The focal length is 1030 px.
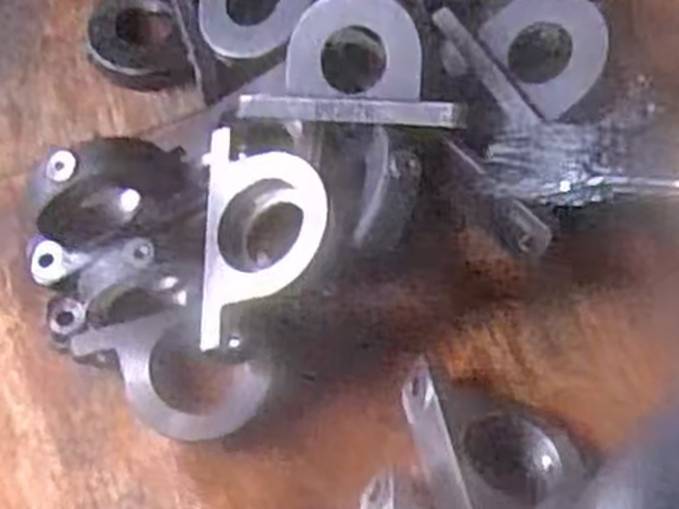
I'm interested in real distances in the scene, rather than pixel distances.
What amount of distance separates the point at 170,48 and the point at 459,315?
0.971 feet

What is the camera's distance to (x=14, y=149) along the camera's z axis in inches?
29.59

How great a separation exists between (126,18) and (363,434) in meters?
0.36

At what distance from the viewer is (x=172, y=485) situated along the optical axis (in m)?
0.66

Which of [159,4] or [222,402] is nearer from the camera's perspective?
[222,402]

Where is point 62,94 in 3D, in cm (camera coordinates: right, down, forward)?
(-21.1, -12.2, 77.8)

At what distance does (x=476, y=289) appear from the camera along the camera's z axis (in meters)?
0.70

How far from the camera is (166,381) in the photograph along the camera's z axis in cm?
66.8

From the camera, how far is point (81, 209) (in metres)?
0.67

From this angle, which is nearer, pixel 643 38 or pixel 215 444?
pixel 215 444

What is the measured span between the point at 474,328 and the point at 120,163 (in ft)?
0.84

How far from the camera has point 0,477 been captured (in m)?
0.65

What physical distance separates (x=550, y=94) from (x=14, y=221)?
0.38 m

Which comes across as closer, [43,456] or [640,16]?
[43,456]

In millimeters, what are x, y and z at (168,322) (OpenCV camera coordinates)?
(-113, 45, 680)

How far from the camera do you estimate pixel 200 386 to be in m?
0.67

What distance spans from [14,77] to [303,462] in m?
0.37

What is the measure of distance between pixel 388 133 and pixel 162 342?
0.20 m

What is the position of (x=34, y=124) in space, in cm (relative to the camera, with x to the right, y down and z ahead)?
(-22.6, -9.6, 76.0)

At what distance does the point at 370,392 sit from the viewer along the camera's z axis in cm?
67.2

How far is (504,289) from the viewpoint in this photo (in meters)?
0.71
